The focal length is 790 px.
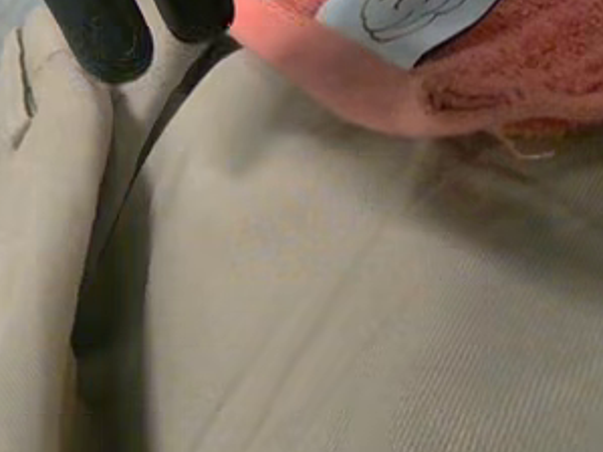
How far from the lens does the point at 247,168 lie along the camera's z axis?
0.178 meters

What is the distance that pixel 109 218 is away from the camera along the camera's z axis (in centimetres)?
21.1

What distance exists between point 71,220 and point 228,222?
0.035 m

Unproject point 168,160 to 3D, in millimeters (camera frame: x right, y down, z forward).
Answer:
(-33, -17, 203)

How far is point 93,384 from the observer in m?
0.187

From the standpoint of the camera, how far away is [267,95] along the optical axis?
0.184 m

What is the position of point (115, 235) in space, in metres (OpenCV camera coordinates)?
(-0.047, 0.002, 0.207)

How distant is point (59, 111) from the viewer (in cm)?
22.4

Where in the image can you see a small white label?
[418, 3]

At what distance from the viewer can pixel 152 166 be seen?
210mm

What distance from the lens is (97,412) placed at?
0.182 metres

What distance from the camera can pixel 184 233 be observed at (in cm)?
18.3
